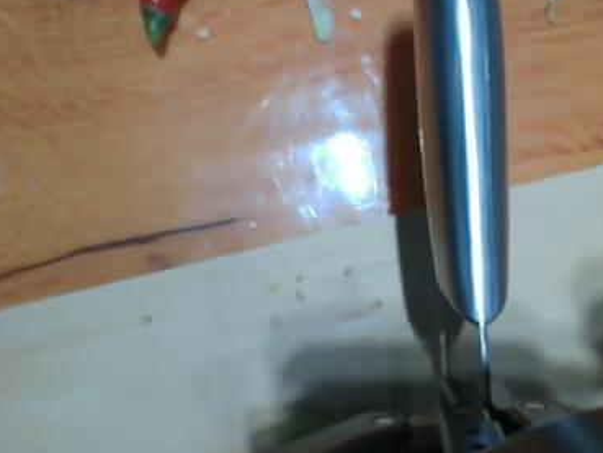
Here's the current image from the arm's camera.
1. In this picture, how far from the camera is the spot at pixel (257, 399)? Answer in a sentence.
Its depth is about 27.9 cm.
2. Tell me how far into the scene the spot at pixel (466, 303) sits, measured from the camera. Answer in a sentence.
It's roughly 17.8 cm from the lens.
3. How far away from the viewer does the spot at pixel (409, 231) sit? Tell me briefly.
Approximately 28.3 cm.
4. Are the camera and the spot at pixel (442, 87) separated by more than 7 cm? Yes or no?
yes
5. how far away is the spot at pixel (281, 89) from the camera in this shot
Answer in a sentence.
It's 30.3 cm away.
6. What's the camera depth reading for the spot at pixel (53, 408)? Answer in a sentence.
The camera is 28.1 cm from the spot at pixel (53, 408).
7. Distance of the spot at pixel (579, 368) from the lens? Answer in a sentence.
It's about 27.8 cm away.
